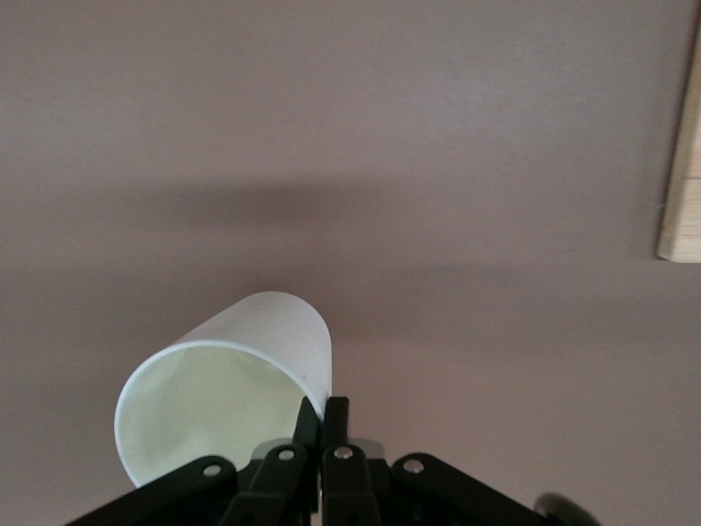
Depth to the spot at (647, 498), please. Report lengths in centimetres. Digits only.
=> 34.2
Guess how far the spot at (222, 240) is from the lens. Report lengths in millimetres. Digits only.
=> 307
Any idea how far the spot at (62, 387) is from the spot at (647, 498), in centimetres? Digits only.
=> 48.8
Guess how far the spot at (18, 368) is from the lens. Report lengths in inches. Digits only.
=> 13.6
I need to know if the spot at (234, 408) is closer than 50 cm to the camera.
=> Yes
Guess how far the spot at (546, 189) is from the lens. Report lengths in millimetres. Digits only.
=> 285
